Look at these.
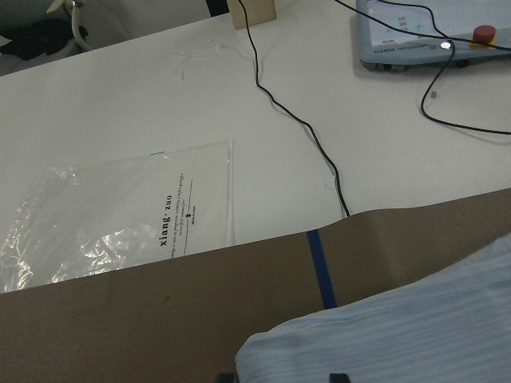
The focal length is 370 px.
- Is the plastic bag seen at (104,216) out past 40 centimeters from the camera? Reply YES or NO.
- YES.
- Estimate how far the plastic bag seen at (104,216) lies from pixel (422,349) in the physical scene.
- ~44 centimeters.
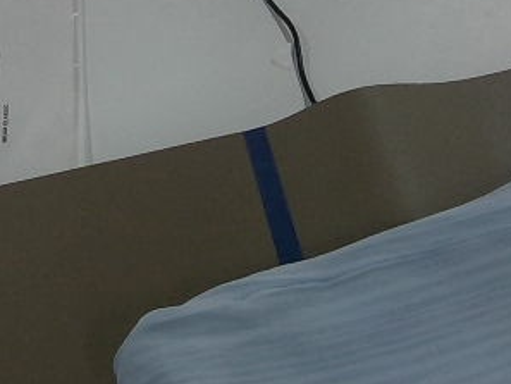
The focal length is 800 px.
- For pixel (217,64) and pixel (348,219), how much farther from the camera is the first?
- ~19 centimeters.
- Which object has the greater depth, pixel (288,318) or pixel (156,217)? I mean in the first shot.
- Pixel (156,217).
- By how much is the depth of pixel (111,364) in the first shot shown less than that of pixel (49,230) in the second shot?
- 5 centimeters.
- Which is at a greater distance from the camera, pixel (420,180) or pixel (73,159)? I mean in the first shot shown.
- Pixel (73,159).
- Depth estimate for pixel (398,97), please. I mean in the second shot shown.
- ~36 centimeters.
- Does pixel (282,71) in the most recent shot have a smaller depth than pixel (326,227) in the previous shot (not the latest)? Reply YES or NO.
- NO.
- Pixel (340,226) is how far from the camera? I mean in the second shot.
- ~34 centimeters.
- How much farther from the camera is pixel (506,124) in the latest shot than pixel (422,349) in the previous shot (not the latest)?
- 10 centimeters.
